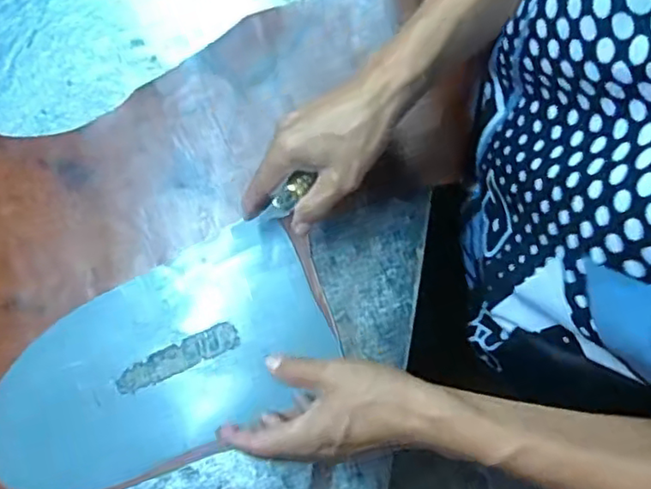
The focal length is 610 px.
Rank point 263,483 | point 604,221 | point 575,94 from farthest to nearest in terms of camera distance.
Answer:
point 263,483 → point 575,94 → point 604,221

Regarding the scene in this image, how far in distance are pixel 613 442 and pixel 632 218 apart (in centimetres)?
14.5

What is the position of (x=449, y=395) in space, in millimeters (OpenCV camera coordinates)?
(78, 95, 386)

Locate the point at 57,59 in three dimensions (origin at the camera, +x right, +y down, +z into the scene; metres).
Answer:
(-0.266, -0.183, 0.599)

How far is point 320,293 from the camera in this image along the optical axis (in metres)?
0.513

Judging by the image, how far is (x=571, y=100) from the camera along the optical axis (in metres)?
0.341

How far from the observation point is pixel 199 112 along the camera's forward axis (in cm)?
56.8

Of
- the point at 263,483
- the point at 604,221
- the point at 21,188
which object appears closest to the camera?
the point at 604,221

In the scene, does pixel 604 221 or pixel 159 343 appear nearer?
pixel 604 221

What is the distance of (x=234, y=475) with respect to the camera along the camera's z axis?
0.490 meters

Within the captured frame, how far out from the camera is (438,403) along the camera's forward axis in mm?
379

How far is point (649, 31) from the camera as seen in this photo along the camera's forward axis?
259 mm

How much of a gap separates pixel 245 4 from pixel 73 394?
39.4cm

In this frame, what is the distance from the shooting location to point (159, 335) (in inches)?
20.48

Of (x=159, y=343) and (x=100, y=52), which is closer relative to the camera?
(x=159, y=343)

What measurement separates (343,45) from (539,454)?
15.25 inches

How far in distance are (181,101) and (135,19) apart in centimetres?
10.7

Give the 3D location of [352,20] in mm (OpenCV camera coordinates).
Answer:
(25, -209, 573)

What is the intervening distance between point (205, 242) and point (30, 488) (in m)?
0.250

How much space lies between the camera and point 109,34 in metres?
0.599

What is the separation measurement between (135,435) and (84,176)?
24.0 cm

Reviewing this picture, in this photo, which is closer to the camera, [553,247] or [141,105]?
[553,247]

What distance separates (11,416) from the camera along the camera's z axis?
51.3 centimetres
